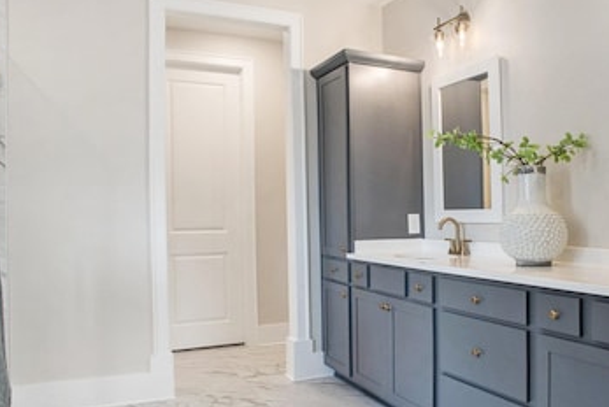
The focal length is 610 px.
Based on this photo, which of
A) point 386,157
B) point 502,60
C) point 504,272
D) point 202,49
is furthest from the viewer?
point 202,49

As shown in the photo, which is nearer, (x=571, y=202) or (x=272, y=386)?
(x=571, y=202)

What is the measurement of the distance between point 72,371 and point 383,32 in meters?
2.99

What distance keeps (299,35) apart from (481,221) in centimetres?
183

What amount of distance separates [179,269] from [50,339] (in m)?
1.57

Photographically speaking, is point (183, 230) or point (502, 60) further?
point (183, 230)

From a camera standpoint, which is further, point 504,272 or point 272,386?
point 272,386

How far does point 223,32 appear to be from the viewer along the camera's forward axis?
513 centimetres

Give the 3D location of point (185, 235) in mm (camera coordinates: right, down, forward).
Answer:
(-957, 270, 5154)

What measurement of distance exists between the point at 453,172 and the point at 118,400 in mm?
2382

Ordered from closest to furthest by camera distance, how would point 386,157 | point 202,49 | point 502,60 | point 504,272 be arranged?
point 504,272 → point 502,60 → point 386,157 → point 202,49

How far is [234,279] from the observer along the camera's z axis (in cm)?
528

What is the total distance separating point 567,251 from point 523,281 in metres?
0.68

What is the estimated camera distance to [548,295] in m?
2.08

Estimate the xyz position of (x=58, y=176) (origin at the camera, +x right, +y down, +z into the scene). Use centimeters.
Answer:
(-138, -15, 370)

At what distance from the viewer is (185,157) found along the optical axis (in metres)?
5.17

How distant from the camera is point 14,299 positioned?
11.8 ft

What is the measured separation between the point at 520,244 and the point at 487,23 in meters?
1.37

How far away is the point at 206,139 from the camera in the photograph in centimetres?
522

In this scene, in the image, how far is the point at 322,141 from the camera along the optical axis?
4.12 m

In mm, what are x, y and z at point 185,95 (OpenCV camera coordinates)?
(-951, -873, 5172)

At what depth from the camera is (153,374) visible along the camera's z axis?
149 inches

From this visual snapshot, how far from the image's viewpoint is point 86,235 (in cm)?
373
